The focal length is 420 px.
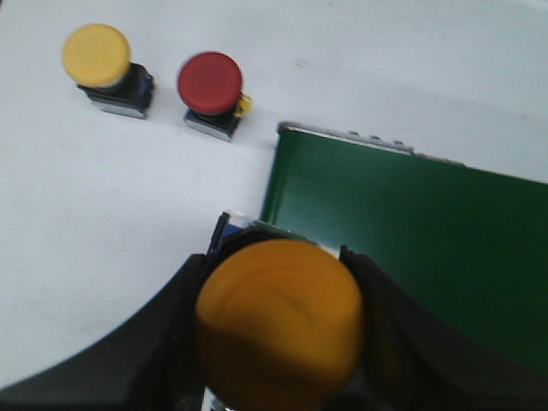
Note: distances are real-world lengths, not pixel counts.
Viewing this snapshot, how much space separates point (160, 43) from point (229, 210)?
0.459ft

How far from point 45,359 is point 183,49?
0.242m

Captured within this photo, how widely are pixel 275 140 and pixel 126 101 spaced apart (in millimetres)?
109

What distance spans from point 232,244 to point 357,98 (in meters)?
0.231

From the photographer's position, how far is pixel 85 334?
291mm

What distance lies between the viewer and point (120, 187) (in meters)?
0.306

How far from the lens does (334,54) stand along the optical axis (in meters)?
0.333

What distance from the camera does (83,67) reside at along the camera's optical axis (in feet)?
0.790

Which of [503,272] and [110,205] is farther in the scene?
[110,205]

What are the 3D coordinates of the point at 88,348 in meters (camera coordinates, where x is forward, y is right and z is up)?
(0.074, -0.032, -0.028)

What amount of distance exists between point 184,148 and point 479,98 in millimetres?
234

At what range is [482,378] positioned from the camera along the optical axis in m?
0.064

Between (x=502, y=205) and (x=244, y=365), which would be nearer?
(x=244, y=365)

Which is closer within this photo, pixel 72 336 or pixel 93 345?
pixel 93 345

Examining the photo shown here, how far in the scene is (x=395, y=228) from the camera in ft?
0.806

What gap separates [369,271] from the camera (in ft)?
0.357

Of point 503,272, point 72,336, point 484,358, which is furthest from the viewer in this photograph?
point 72,336

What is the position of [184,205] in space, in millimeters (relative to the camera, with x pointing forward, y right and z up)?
(307, -66, -14)

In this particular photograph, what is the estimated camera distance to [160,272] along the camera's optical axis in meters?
0.299

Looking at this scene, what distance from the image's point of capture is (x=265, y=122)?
0.321 meters

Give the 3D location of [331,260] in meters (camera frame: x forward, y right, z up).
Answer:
(0.103, 0.014, -0.018)

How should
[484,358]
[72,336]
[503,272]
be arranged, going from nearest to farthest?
[484,358] < [503,272] < [72,336]

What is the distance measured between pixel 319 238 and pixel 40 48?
25.4 cm
